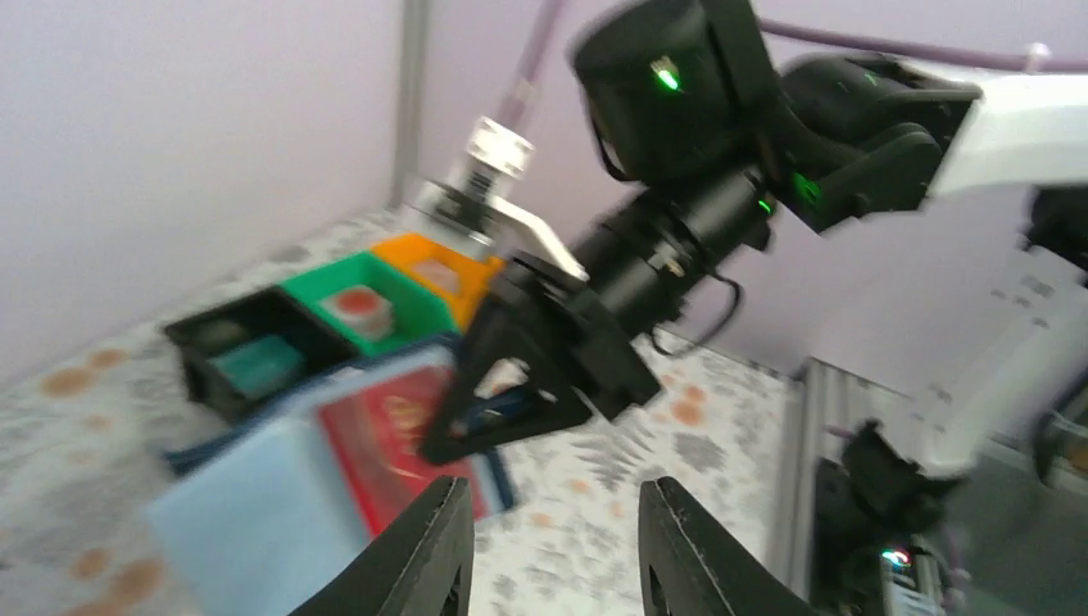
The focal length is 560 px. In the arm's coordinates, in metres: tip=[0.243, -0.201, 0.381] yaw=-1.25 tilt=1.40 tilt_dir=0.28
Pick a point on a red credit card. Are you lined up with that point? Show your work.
Red credit card: pixel (385, 443)
Where the gripper would land if lowered vertically: below the picture
Offset right in the picture ≈ -0.054 m
Offset up in the picture ≈ 0.111 m
Picture right, in the arm's axes = (cos(yaw), sin(yaw)) = (cos(-1.25), sin(-1.25)) = (0.315, -0.949)
Picture up, in the arm's axes = (-sin(yaw), cos(yaw)) = (0.949, 0.315)
Move = offset right × picture right + offset up × picture up = -0.054 × (0.315, -0.949) + 0.111 × (0.949, 0.315) = (0.088, 0.086) m
Target = tip + move = (0.243, -0.201) + (0.088, 0.086) = (0.331, -0.115) m
Length of the move = √(0.088² + 0.086²) = 0.123 m
Lined up (within 0.02 m)? 0.123 ≥ 0.02, so no
